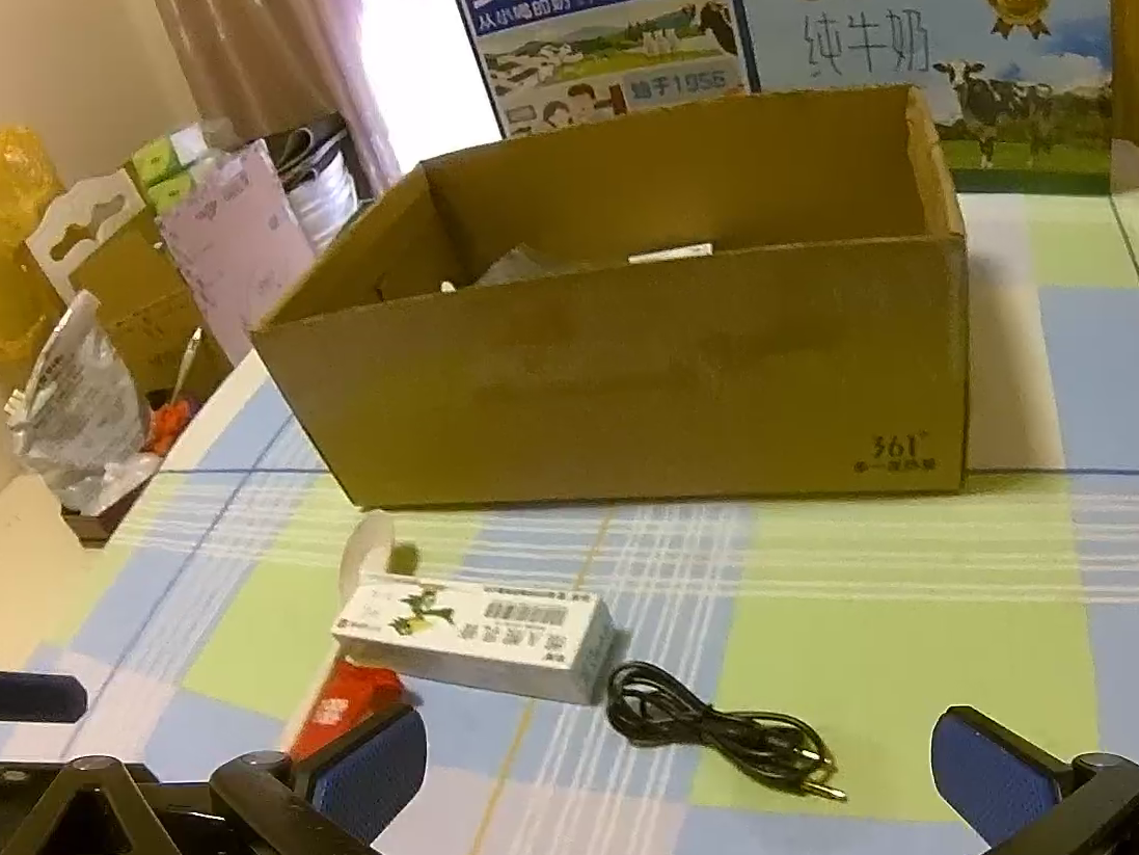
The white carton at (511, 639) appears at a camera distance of 30.4 centimetres.
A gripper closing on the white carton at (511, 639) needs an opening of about 4.3 centimetres.
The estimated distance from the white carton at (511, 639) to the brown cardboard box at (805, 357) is 16.2 centimetres.
